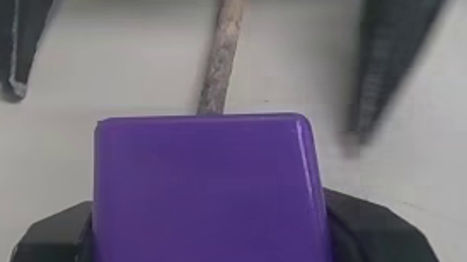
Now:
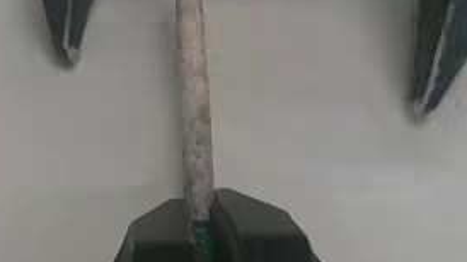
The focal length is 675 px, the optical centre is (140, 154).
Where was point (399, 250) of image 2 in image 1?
out of view
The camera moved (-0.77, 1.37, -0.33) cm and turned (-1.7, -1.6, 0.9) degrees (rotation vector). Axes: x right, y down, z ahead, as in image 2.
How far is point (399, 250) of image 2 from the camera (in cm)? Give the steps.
Same point in image 1: out of view, so can't triangulate
Depth by eye ≈ 9.9 cm
